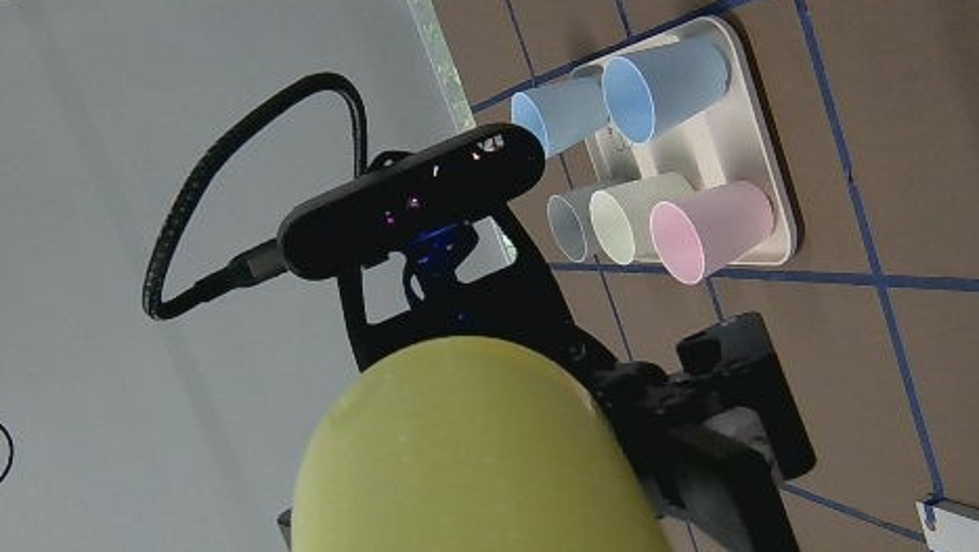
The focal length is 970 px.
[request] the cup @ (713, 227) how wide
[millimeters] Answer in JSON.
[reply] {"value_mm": 64}
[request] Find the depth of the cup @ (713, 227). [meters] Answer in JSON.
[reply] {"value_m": 0.814}
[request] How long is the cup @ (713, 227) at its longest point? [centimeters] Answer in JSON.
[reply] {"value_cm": 10.1}
